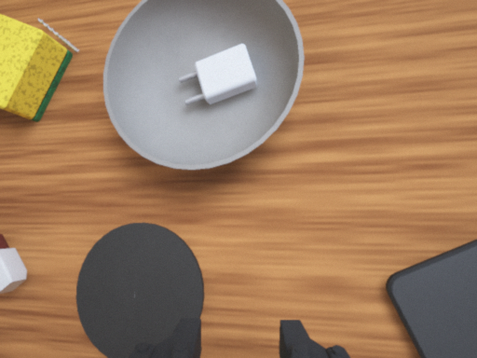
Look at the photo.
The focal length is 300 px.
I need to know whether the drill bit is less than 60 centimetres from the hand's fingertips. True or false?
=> True
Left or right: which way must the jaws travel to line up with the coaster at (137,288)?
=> Left
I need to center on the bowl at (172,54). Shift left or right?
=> Left
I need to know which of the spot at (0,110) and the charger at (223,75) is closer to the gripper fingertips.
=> The charger at (223,75)
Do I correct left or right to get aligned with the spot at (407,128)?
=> Right
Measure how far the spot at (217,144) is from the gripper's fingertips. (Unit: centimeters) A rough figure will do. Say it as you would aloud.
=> Thirteen centimetres
